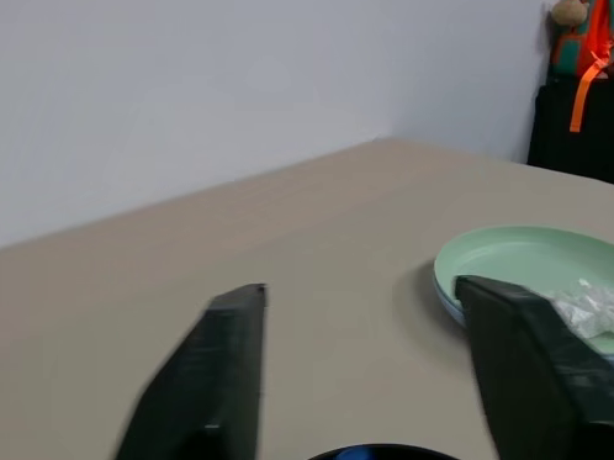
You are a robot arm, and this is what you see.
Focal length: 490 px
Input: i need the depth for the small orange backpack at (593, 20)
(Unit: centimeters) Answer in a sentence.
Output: From where the picture was taken, the small orange backpack at (593, 20) is about 103.6 cm away.
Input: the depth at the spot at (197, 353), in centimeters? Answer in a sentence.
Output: The z-distance from the camera to the spot at (197, 353) is 7.0 cm.
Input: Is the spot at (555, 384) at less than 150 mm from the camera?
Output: yes
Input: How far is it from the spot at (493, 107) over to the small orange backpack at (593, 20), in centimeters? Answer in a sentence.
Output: The vector from the spot at (493, 107) to the small orange backpack at (593, 20) has a length of 27.2 cm.
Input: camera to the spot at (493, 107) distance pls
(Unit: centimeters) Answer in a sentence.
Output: The camera sees the spot at (493, 107) at a depth of 108.1 cm.
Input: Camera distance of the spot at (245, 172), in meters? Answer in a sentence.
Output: Relative to the camera, the spot at (245, 172) sits at a depth of 0.724 m.
